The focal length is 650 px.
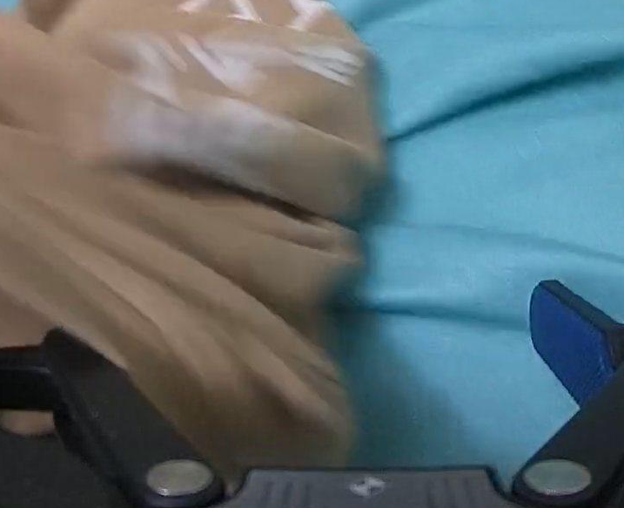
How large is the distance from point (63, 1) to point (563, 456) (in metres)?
0.328

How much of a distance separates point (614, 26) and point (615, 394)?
0.725 feet

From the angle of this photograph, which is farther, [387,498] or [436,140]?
[436,140]

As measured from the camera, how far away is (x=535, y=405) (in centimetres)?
18.3

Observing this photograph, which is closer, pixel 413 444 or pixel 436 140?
pixel 413 444

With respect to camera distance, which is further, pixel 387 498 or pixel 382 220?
pixel 382 220

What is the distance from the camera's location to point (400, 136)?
239 millimetres

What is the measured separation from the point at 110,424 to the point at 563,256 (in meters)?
0.161

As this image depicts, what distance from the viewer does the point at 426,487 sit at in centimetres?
6.0

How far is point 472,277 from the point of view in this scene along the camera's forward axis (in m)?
0.203

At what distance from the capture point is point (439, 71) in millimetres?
243

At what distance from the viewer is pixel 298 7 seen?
264 millimetres

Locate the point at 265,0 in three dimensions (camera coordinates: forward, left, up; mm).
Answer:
(267, 21, 110)

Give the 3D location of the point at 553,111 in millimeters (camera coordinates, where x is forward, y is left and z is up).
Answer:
(224, -89, 51)

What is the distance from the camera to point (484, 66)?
234mm

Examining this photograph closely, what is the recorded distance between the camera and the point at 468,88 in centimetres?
23.3

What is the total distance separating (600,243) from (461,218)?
4.9cm

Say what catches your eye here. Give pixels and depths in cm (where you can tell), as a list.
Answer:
- tan garment [11, 138]
- teal bed sheet [534, 33]: 24.3 cm
